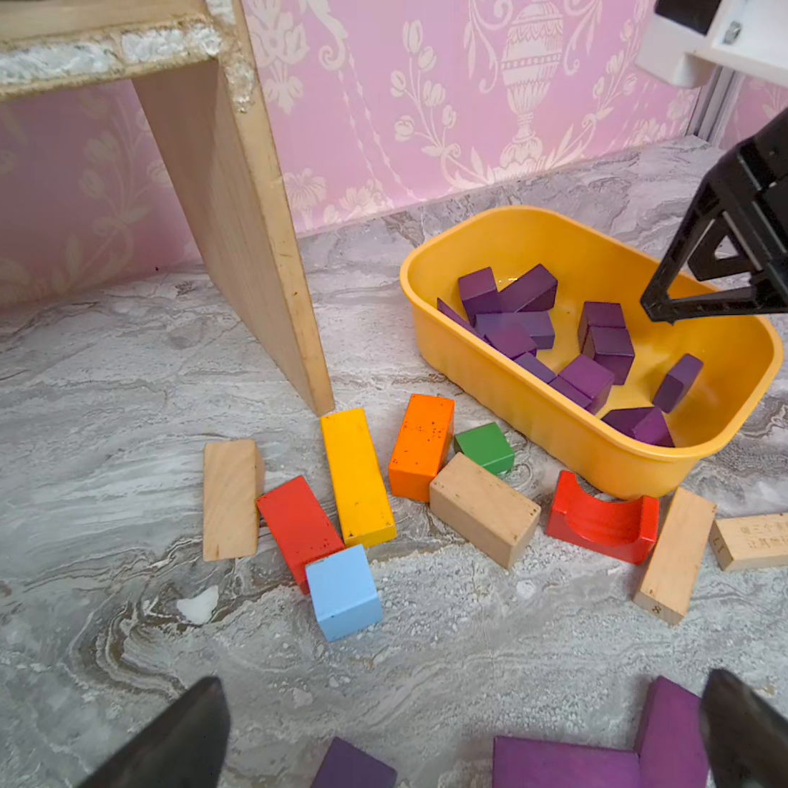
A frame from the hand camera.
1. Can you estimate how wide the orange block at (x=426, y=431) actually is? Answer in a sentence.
A grasp on the orange block at (x=426, y=431) requires a jaw opening of about 3.2 cm.
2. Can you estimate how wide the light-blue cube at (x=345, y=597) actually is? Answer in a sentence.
A grasp on the light-blue cube at (x=345, y=597) requires a jaw opening of about 3.0 cm.
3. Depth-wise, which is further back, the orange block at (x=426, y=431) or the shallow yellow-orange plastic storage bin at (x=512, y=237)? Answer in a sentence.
Checking the orange block at (x=426, y=431) against the shallow yellow-orange plastic storage bin at (x=512, y=237), the farther from the camera turns out to be the shallow yellow-orange plastic storage bin.
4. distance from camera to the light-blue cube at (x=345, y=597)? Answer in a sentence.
Relative to the camera, the light-blue cube at (x=345, y=597) sits at a depth of 23.5 cm.
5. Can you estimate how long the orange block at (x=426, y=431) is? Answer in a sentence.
Judging from the image, the orange block at (x=426, y=431) is about 6.4 cm long.
